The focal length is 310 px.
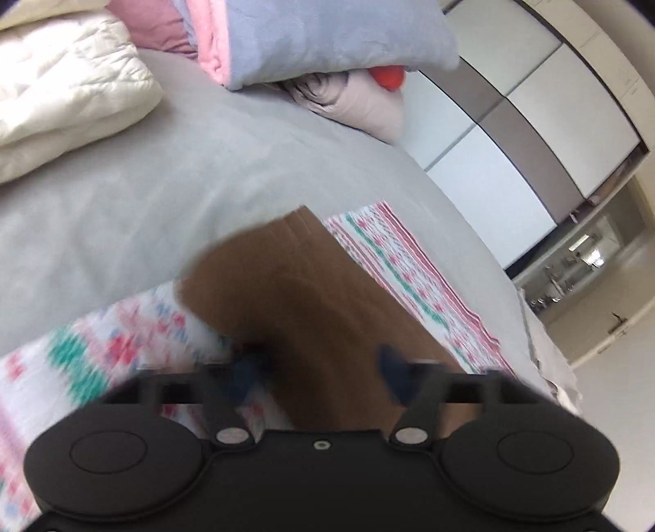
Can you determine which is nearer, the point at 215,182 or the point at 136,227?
the point at 136,227

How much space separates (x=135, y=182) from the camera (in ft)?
0.563

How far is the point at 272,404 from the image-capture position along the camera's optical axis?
14.5cm

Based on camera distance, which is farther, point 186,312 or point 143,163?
point 143,163

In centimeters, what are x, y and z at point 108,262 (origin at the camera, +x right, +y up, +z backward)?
(-10.9, 0.8, -13.0)

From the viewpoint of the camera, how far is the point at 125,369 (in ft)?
0.354

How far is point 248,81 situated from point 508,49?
2050 millimetres

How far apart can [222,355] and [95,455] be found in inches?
4.01

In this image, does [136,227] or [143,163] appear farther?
[143,163]

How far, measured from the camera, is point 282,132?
40.3 cm

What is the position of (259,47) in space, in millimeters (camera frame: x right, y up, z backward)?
(-92, 342, -355)

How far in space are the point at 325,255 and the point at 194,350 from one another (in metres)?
0.125

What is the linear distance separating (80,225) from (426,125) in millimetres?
2109

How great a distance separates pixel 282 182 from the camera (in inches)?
12.01

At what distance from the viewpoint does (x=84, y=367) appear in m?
0.095

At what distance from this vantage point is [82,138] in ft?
0.414

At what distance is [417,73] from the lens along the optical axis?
5.522 feet

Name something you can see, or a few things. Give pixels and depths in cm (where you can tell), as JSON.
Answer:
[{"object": "wardrobe", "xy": [544, 135], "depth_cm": 143.3}, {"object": "cream quilt", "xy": [69, 94]}]
